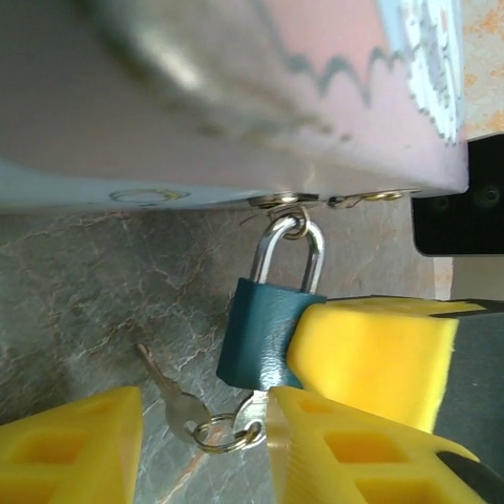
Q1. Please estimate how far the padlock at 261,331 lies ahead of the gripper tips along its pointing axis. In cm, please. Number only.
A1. 0.7

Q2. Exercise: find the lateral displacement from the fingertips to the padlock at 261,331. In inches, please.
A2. right: 0.5

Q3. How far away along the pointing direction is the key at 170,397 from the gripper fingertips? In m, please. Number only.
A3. 0.013

